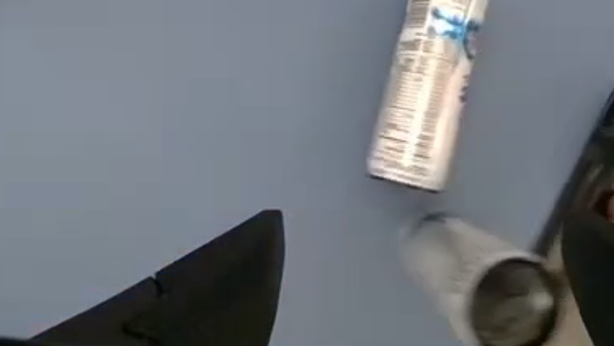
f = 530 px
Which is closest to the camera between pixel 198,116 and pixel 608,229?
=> Pixel 608,229
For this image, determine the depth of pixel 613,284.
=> Roughly 8.3 centimetres
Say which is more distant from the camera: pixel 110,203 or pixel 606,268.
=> Pixel 110,203
